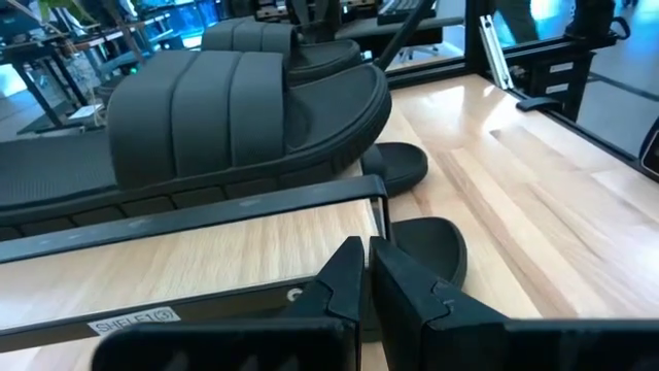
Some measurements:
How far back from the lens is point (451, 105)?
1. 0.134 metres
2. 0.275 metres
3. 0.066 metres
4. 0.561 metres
4. 0.561 metres
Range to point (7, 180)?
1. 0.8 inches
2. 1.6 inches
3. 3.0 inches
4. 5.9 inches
4. 5.9 inches
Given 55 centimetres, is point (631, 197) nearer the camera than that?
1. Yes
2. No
1. Yes
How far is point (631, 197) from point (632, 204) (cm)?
1.2 centimetres
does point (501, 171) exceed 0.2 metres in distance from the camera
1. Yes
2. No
1. Yes
